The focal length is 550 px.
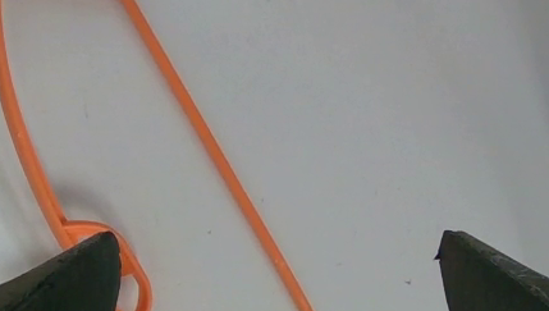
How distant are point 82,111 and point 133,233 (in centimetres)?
6.6

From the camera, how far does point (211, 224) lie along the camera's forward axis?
30.1 centimetres

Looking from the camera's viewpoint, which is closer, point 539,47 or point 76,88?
point 76,88

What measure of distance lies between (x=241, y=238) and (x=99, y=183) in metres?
0.083

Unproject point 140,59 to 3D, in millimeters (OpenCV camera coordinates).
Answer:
(-72, -51, 299)

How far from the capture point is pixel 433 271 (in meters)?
0.373

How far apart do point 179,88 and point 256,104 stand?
49 millimetres

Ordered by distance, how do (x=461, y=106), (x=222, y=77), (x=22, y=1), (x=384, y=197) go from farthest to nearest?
(x=461, y=106), (x=384, y=197), (x=222, y=77), (x=22, y=1)

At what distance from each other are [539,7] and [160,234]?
1.306 feet

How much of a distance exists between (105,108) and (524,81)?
34.6 cm

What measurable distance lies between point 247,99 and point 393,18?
0.140 m

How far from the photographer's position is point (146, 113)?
295mm

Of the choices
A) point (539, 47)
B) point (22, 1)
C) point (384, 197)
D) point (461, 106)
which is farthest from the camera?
point (539, 47)

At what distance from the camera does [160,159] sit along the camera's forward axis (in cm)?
29.4

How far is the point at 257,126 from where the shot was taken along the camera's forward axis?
1.070 ft

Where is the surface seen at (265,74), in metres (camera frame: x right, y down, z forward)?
(-0.005, -0.048, 0.335)

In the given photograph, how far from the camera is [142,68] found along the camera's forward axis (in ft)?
0.978

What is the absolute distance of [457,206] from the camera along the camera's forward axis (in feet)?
1.296

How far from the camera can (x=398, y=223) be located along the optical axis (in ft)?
1.200

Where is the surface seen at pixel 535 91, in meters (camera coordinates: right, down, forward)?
(0.222, -0.054, 0.465)

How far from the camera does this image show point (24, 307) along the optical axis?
0.095 metres

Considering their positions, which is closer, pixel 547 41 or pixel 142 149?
pixel 142 149

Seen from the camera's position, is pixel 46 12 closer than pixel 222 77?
Yes
